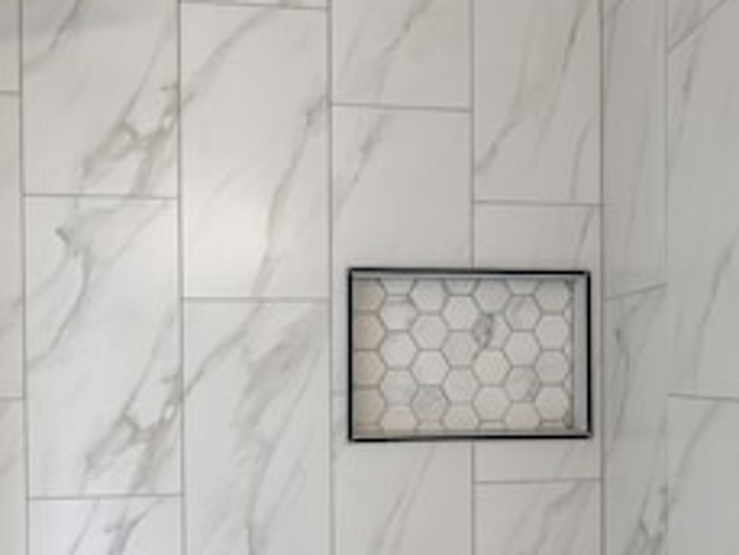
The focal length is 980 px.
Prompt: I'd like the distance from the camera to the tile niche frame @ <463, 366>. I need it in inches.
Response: That's 72.8 in.

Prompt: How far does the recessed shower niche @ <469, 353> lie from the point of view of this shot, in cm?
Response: Depth: 184.7 cm.

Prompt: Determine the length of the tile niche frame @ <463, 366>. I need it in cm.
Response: Maybe 47.0 cm.

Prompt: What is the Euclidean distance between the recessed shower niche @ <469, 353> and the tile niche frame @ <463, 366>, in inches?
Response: Straight line: 1.1 in.

